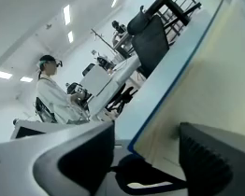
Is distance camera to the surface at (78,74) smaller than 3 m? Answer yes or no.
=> No.
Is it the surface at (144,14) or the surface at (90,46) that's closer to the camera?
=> The surface at (144,14).
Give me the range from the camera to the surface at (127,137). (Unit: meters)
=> ~0.47 m.
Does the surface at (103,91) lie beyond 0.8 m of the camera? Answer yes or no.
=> Yes.
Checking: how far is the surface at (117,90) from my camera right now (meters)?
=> ~1.34 m.
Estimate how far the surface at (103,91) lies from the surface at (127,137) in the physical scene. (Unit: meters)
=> ~1.13 m.
